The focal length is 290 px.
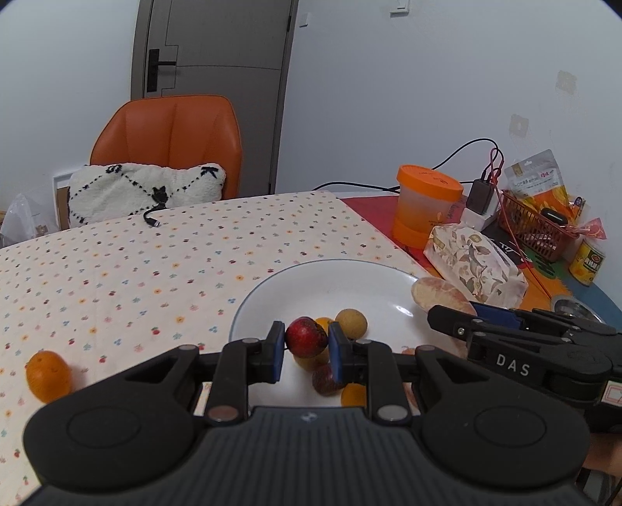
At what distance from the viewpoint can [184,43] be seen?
3.502ft

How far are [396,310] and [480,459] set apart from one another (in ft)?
0.763

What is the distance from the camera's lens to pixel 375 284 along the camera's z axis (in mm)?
277

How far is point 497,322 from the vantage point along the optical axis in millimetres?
188

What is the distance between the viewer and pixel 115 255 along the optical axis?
0.299 meters

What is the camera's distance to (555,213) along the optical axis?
1.490 feet

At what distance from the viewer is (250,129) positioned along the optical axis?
5.102 feet

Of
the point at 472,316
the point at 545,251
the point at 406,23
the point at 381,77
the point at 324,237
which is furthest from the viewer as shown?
the point at 381,77

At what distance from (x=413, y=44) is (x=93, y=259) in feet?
3.520

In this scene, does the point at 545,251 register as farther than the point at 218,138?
No

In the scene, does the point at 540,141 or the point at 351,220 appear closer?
the point at 351,220

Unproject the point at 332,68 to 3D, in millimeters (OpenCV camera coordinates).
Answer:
(109, -886, 1127)

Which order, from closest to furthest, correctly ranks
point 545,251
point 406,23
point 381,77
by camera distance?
point 545,251
point 406,23
point 381,77

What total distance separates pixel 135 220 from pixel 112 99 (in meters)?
1.254

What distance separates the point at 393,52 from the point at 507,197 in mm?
701

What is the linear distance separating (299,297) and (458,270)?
0.203 metres

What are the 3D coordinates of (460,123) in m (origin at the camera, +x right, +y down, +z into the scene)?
(0.454, -0.408, 0.712)

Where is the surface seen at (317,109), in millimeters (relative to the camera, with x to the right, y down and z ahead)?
(41, -742, 1295)

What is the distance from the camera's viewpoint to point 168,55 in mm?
1067

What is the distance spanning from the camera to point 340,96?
1.130 m

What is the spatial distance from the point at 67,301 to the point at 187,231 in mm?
187

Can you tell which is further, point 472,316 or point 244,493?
point 472,316

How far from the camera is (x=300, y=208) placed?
46.0 cm
